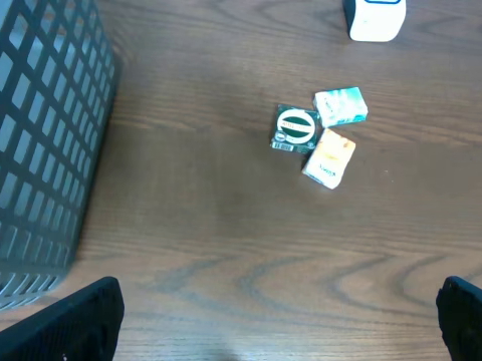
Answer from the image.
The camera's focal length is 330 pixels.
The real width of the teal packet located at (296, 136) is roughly 6.4 centimetres.
